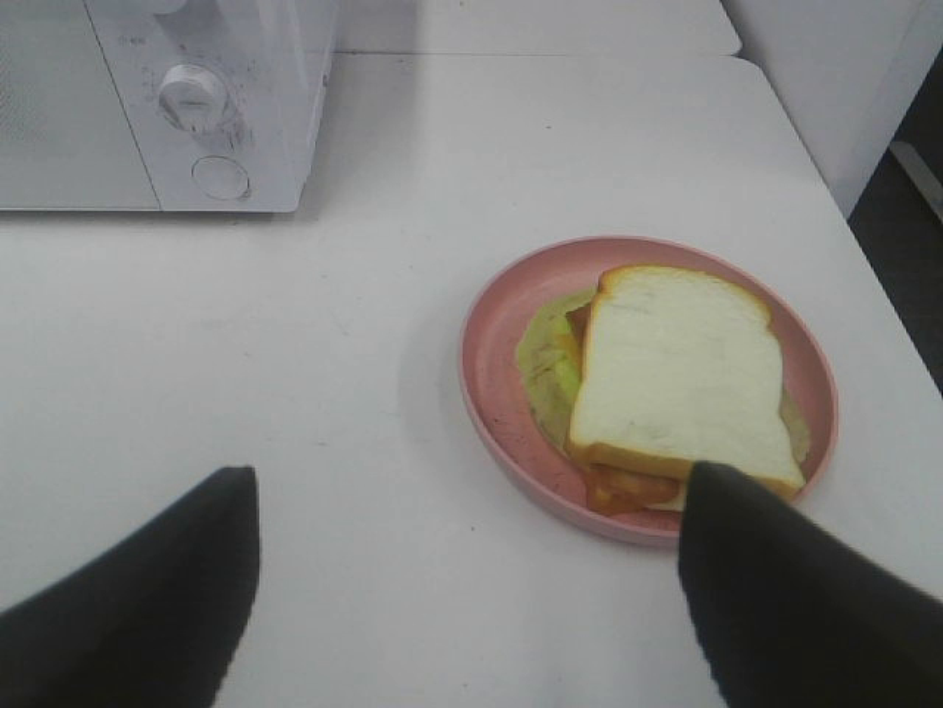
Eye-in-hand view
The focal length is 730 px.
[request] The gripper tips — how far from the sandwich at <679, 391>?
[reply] 273 millimeters.
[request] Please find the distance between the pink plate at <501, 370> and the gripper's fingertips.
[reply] 314 millimeters.
